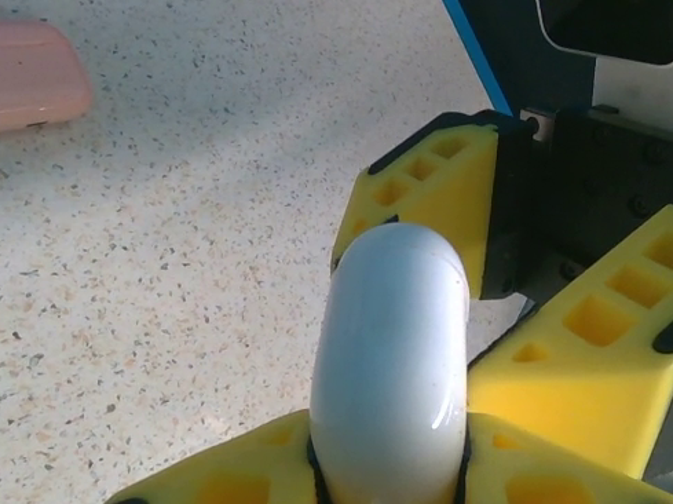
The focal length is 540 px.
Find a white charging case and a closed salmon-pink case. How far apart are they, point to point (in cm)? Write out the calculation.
White charging case: pixel (387, 386), depth ≈ 6.3 cm
Closed salmon-pink case: pixel (8, 76), depth ≈ 21.5 cm
Difference across the image ≈ 17.6 cm
Depth difference = 21.5 - 6.3 = 15.2 cm
Distance = √(difference across the image² + depth difference²) = √(17.6² + 15.2²) = 23.3 cm
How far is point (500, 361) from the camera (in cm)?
9.9
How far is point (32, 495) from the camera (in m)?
0.201
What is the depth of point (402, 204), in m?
0.143
